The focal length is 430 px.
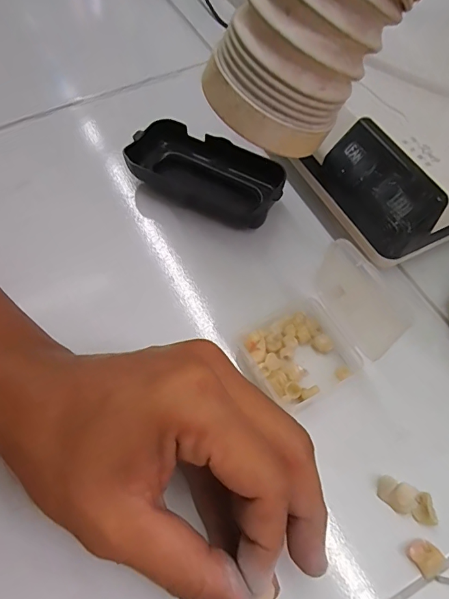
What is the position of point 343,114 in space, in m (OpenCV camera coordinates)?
(0.071, -0.109, 0.256)

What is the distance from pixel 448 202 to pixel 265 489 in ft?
0.573

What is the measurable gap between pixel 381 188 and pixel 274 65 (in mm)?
111

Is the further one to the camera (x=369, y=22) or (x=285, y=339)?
(x=285, y=339)

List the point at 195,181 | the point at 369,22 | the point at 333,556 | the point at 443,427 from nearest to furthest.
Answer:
the point at 369,22, the point at 333,556, the point at 443,427, the point at 195,181

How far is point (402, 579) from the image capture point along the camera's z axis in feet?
0.656

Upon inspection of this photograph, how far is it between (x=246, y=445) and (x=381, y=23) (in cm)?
16.3

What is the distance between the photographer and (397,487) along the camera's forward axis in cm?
21.2

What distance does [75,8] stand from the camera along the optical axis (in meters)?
0.934

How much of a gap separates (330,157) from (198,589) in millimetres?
238

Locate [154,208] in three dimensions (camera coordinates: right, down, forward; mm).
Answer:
(-52, -68, 322)

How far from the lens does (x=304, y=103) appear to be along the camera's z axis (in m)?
0.173

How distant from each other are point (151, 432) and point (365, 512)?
0.130 m

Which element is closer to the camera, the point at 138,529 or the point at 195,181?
the point at 138,529

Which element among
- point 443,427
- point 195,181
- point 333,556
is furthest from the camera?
point 195,181

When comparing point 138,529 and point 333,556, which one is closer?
point 138,529

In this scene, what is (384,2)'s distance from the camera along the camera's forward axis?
0.151 m

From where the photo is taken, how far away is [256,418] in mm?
175

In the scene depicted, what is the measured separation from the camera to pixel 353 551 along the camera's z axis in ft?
0.680

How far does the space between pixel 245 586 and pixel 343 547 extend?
0.214 feet

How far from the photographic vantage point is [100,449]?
15.6 cm

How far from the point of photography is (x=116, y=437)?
15.6 cm

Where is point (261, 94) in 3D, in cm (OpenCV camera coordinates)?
(1.5, -8.1, 17.1)
